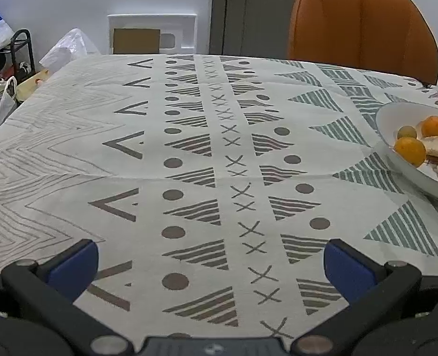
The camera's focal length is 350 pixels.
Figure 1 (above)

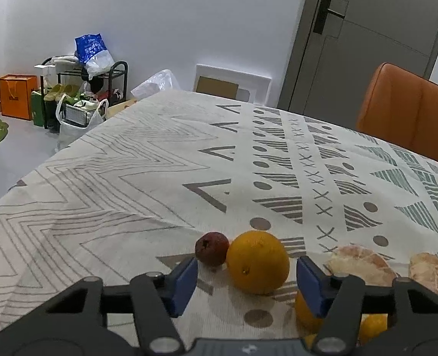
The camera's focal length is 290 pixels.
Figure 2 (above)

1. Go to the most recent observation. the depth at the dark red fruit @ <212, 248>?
19.3 cm
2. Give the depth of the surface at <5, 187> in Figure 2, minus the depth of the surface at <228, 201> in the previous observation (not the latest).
94.6 cm
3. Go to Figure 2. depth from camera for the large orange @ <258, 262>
16.8 cm
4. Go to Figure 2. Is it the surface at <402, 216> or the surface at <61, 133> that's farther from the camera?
the surface at <61, 133>
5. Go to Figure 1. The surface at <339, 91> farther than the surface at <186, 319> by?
30.0 cm
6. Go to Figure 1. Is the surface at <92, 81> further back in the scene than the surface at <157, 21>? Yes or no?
no
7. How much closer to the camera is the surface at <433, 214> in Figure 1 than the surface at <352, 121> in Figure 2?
131.9 cm
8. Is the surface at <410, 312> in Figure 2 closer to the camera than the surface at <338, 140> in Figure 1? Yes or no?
yes
